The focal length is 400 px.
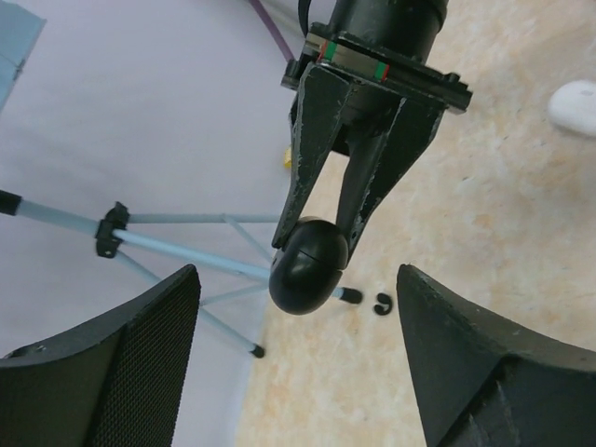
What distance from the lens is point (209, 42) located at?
0.768 meters

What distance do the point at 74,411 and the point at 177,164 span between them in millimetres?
685

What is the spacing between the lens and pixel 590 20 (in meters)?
0.369

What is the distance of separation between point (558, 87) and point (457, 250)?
181 mm

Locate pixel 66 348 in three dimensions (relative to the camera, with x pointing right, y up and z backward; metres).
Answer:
(-0.043, -0.023, -0.073)

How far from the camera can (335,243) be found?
0.507ft

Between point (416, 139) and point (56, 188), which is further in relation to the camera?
point (56, 188)

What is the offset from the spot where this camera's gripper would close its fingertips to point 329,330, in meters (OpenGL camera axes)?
(0.043, -0.127, -0.403)

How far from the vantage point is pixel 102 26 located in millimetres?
672

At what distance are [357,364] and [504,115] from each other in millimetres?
325

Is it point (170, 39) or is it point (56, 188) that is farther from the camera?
point (170, 39)

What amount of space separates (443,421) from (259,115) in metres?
0.761

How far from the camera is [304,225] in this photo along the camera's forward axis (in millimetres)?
162

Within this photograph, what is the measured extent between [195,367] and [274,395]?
0.505 ft

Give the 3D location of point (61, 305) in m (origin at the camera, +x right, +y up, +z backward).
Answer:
(-0.352, -0.123, -0.596)

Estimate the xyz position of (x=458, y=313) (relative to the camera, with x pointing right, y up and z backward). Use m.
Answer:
(0.039, -0.022, -0.097)

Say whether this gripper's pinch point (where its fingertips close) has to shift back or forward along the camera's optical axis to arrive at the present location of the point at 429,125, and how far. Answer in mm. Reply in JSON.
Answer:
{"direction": "forward", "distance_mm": 27}

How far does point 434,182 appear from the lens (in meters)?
0.472

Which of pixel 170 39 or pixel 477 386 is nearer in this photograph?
pixel 477 386

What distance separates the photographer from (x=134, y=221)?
52.3 centimetres

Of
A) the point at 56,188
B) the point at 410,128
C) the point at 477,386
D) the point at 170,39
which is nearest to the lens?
the point at 477,386

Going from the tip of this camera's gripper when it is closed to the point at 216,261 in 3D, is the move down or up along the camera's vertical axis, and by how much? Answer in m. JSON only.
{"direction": "down", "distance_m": 0.027}

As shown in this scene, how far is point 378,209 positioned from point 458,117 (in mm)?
152

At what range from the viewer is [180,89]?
2.389ft

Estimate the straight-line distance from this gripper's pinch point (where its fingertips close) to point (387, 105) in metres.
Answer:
0.093

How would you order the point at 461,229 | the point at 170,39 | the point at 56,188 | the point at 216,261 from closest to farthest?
the point at 461,229 < the point at 216,261 < the point at 56,188 < the point at 170,39

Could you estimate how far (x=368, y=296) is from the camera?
1.662 ft
